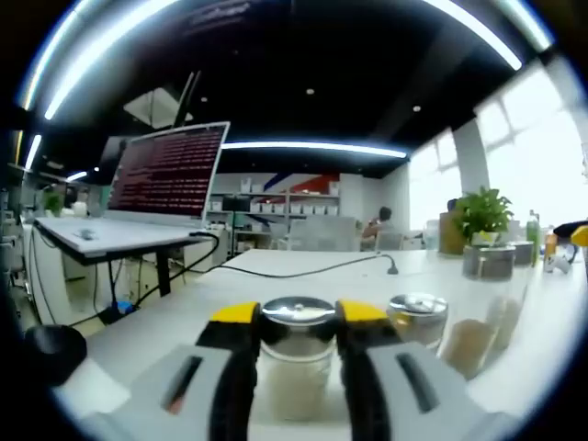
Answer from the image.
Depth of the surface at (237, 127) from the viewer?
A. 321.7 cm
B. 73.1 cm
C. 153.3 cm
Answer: A. 321.7 cm
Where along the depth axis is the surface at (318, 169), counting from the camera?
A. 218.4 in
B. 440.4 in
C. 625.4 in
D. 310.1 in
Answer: A. 218.4 in
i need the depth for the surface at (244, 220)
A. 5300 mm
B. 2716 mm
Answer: A. 5300 mm
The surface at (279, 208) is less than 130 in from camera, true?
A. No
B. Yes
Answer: A. No
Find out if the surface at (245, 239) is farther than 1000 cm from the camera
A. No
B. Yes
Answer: A. No
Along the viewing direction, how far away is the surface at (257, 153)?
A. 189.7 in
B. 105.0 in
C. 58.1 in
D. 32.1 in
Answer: A. 189.7 in
